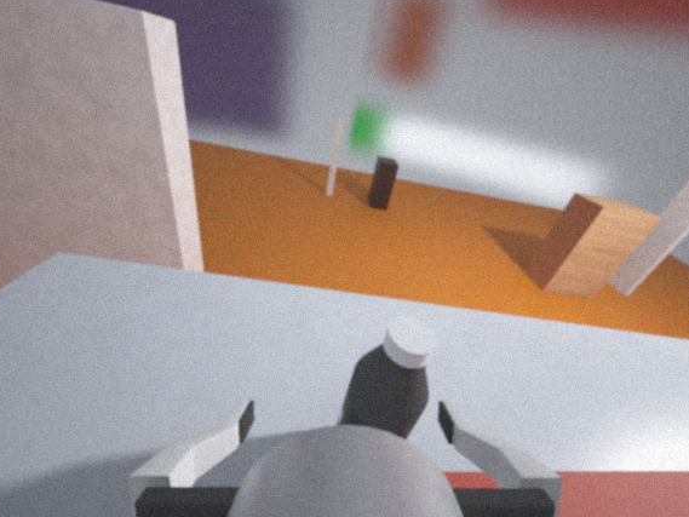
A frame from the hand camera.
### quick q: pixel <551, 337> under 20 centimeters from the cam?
Nope.

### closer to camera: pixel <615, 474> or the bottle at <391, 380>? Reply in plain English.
Looking at pixel <615, 474> and the bottle at <391, 380>, the camera sits closer to the bottle at <391, 380>.

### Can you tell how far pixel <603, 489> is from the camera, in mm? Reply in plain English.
Pixel <603, 489> lies at roughly 262 millimeters from the camera.

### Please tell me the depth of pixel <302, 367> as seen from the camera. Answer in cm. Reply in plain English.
The distance from the camera to pixel <302, 367> is 32.1 centimeters.

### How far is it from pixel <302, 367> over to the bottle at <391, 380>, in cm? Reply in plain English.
The direct distance between pixel <302, 367> and the bottle at <391, 380> works out to 17.7 centimeters.

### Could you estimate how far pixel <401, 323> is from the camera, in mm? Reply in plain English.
The depth of pixel <401, 323> is 175 millimeters.

